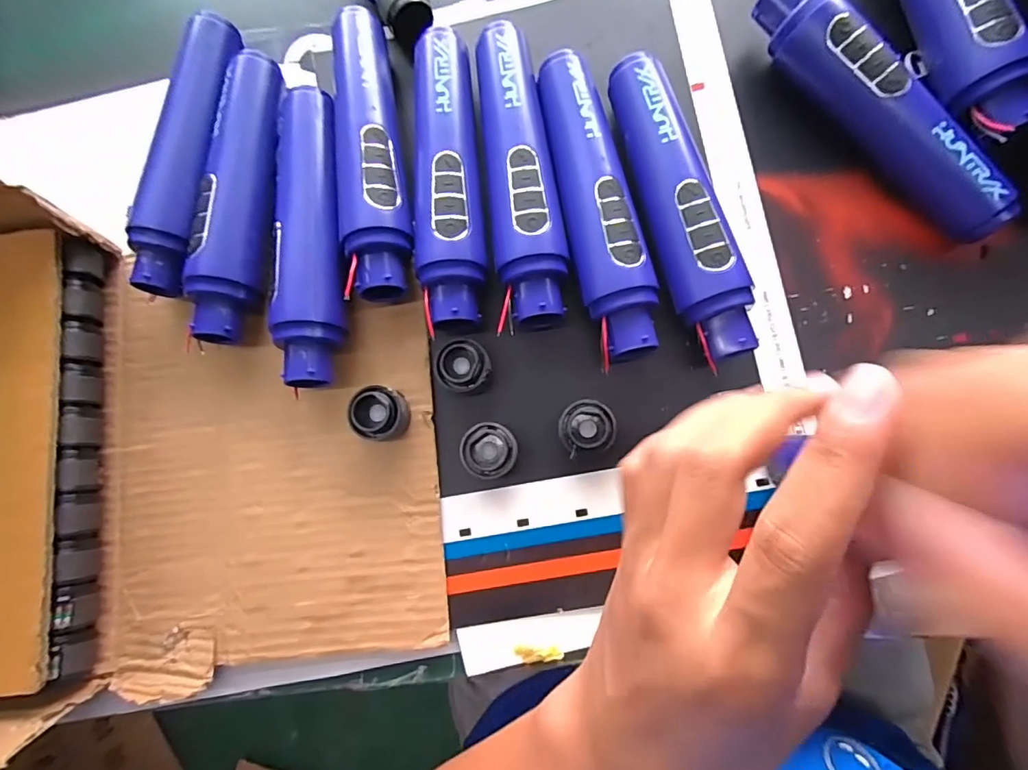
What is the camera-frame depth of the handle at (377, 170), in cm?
29.0
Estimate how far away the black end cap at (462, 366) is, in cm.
27.9
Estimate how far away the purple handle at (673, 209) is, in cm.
27.6
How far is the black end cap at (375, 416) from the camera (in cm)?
27.4
